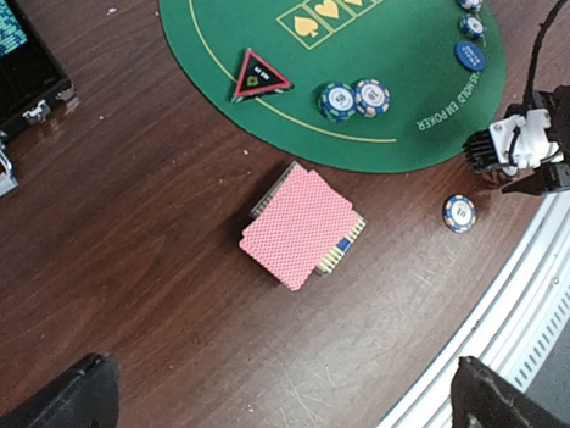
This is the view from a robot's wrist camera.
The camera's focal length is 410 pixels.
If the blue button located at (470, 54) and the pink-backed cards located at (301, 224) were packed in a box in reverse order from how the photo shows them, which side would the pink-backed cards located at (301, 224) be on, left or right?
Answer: right
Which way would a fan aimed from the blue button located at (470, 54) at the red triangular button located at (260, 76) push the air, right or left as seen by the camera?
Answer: left
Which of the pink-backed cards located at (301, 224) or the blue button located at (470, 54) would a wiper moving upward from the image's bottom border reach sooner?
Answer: the pink-backed cards
